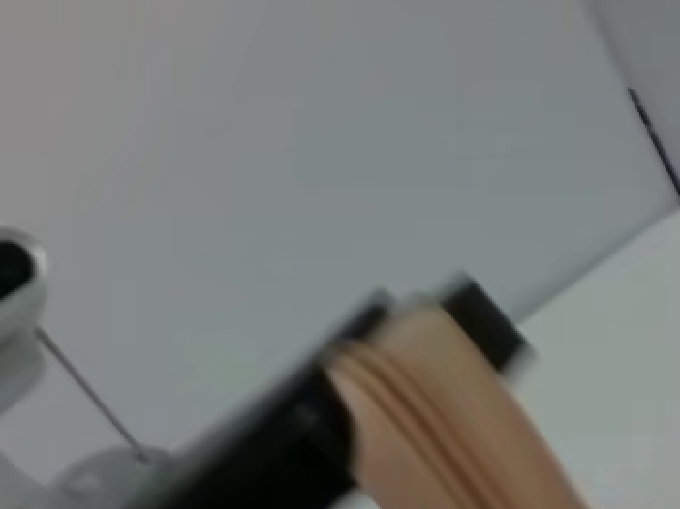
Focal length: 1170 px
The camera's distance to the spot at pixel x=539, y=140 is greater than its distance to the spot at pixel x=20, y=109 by 12.1 cm.
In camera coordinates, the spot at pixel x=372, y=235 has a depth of 82.2 cm.
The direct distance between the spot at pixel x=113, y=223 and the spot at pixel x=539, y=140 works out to 30.8 cm.
